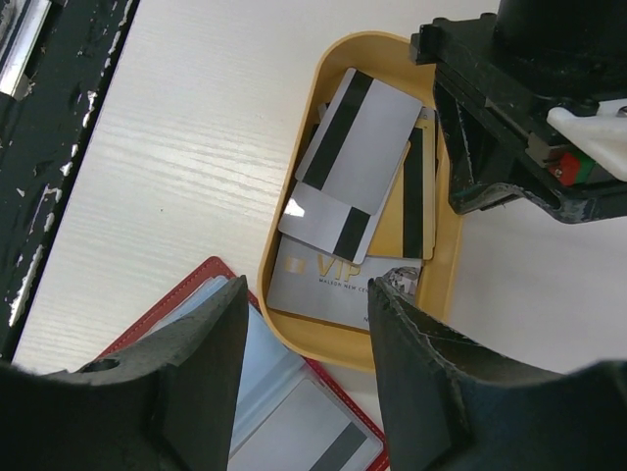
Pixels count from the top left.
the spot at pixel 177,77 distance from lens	275 mm
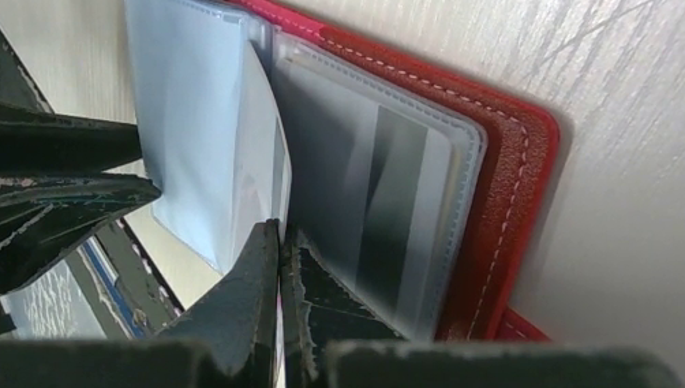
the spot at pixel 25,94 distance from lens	379 mm
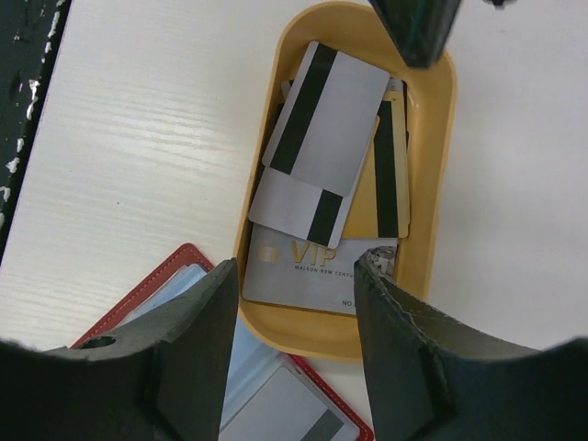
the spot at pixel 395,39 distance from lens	135 mm
